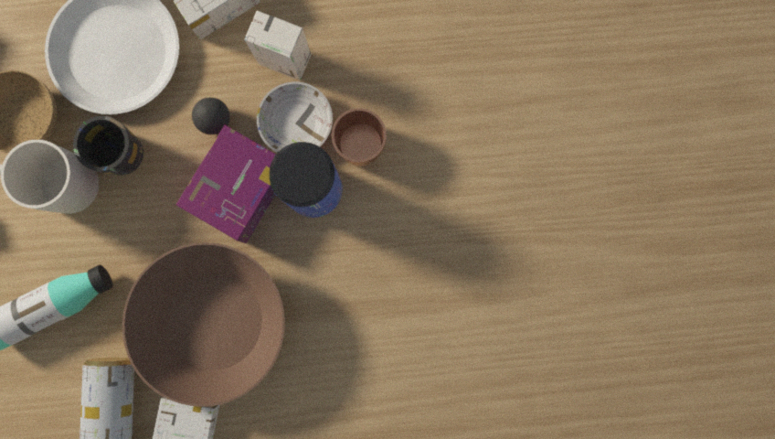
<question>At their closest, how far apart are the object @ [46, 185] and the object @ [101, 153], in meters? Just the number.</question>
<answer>0.003</answer>
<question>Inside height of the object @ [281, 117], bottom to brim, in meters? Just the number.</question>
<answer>0.020</answer>
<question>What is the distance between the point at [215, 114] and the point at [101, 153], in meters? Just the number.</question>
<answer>0.149</answer>
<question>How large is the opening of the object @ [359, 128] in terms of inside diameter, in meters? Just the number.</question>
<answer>0.055</answer>
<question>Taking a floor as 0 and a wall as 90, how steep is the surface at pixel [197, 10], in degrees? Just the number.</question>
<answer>0</answer>
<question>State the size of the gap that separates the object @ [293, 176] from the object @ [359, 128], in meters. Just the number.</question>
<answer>0.013</answer>
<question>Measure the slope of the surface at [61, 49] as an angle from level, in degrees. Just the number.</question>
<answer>38</answer>
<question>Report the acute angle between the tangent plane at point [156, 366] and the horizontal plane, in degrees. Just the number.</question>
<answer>57</answer>
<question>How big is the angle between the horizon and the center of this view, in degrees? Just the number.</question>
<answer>85</answer>
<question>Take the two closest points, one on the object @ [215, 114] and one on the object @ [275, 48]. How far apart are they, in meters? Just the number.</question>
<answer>0.062</answer>
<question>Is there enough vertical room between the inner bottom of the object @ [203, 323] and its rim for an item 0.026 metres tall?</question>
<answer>yes</answer>
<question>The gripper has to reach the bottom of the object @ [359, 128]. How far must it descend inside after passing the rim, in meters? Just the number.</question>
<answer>0.049</answer>
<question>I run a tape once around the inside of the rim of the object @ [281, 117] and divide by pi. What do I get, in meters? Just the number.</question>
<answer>0.082</answer>
